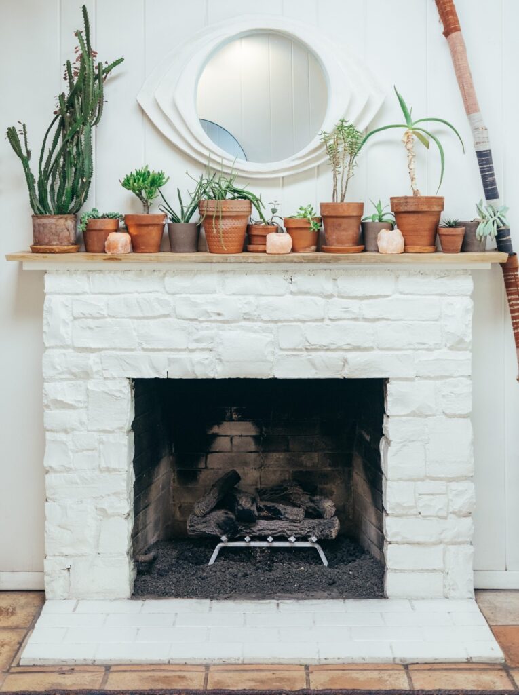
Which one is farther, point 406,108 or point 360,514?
point 360,514

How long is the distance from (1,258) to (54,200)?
29cm

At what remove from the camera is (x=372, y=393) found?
289cm

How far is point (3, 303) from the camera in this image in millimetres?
2801

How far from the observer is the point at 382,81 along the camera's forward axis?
2.68 metres

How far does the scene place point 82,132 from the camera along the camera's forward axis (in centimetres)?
262

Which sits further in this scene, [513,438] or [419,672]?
[513,438]

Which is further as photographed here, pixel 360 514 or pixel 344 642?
pixel 360 514

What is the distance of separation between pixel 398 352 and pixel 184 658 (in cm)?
116

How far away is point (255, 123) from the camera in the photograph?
8.86 ft

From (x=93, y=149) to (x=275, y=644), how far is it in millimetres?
1705

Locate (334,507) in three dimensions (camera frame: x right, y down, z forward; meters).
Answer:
(0.28, 0.59, 2.98)

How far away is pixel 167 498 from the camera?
3135 mm

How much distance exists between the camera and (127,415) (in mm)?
2680

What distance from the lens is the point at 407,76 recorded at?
8.83 feet

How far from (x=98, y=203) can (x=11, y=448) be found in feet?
3.01

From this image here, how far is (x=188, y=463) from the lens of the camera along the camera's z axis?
10.2ft

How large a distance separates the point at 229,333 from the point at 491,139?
110cm

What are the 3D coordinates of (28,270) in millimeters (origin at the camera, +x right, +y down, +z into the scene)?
(-796, -266, 2773)

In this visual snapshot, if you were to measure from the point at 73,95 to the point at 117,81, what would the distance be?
6.6 inches

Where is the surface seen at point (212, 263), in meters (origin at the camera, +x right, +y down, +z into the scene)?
(-0.15, -0.27, 2.59)
